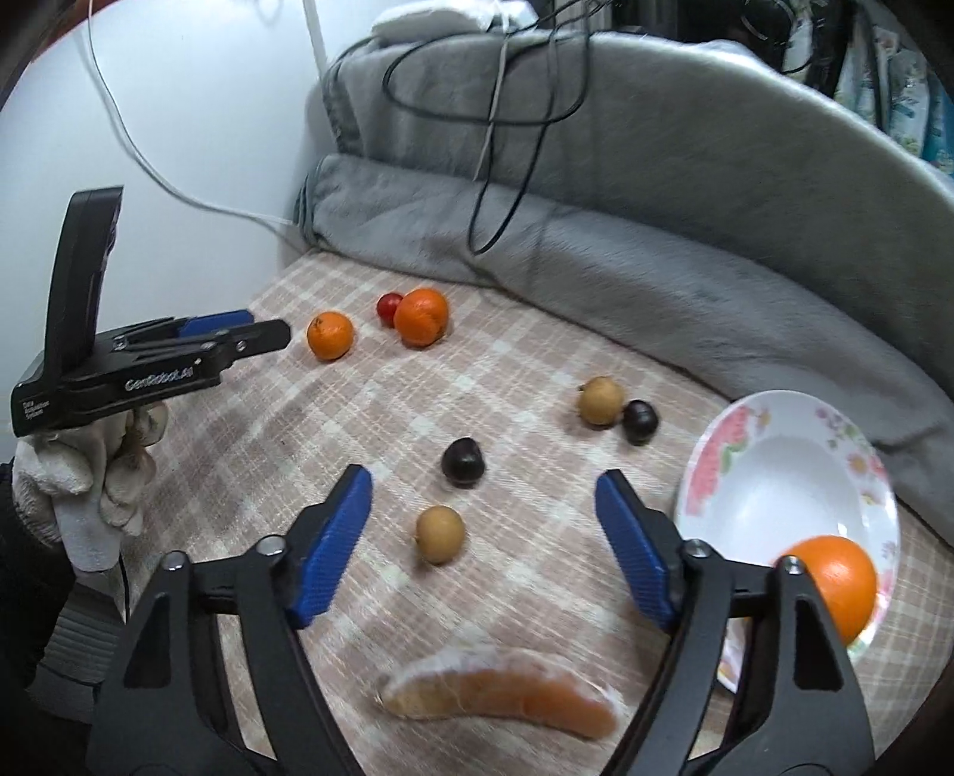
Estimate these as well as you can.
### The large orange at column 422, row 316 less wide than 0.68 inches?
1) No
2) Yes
1) No

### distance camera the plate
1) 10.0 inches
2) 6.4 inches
2) 6.4 inches

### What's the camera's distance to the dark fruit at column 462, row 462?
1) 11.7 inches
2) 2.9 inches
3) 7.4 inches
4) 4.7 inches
3) 7.4 inches

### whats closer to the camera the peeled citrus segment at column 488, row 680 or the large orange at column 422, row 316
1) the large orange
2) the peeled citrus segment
2) the peeled citrus segment

